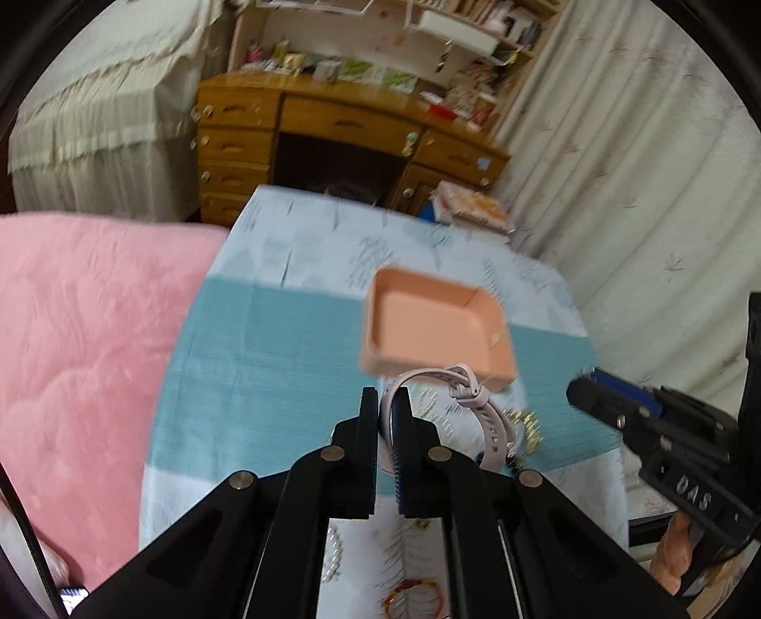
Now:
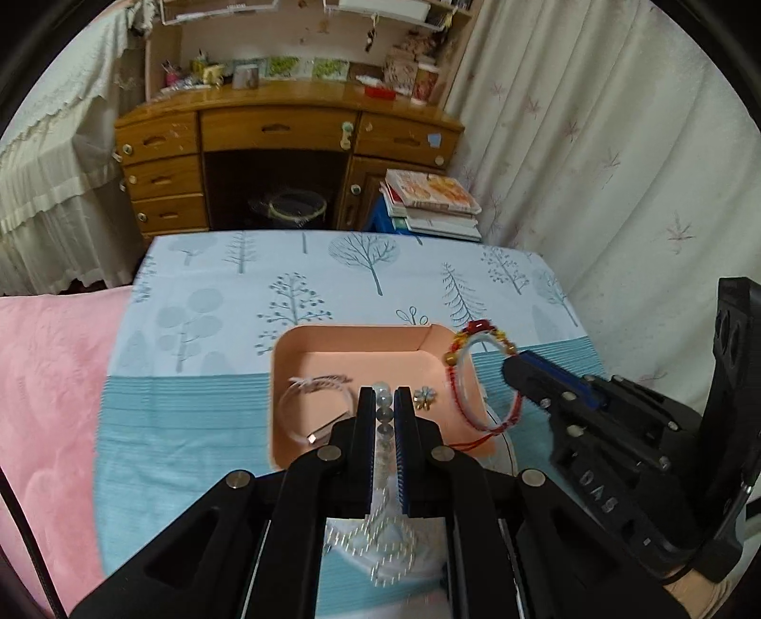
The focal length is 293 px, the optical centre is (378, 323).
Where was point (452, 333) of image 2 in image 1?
[492, 300]
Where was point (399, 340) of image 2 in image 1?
[453, 296]
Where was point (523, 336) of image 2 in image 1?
[538, 324]
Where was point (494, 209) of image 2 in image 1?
[525, 232]
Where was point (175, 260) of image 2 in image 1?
[279, 207]
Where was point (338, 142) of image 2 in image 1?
[401, 149]
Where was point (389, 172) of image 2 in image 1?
[442, 183]
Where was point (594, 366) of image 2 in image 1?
[591, 362]
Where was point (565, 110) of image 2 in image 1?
[598, 155]
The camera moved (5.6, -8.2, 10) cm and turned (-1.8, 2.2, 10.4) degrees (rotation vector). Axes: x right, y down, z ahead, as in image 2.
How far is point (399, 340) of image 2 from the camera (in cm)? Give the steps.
In image 1: (453, 296)
Lens distortion: small
Corrected for the turn = (453, 296) rotated by (1.8, -2.2, -10.4) degrees = (435, 275)
Shift in y = 275 - 340 = -65 px
Pixels from centre = 275 - 323 = -48 px
Depth = (focal length × move down - pixels from centre × move ahead) / shift = (293 × (-8.2) - (-48) × 10) / (-65) = (-2402.6 - (-480)) / (-65) = -1922.6 / (-65) = 29.6 cm
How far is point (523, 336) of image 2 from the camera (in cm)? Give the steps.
In image 1: (538, 324)
Lens distortion: too large to triangulate
Depth ≈ 36.2 cm
